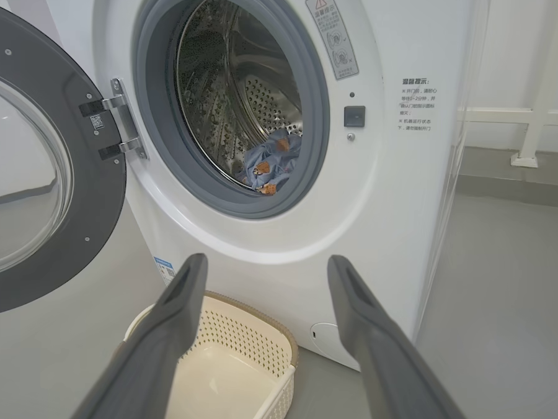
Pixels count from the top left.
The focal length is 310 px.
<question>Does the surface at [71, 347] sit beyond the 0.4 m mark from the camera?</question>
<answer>yes</answer>
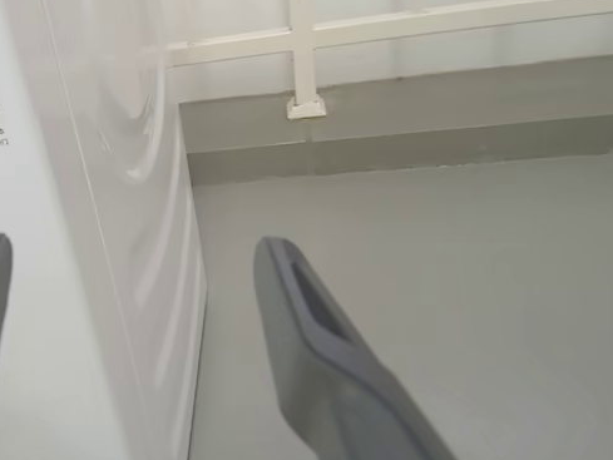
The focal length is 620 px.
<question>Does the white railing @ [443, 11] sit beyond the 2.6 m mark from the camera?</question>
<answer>no</answer>
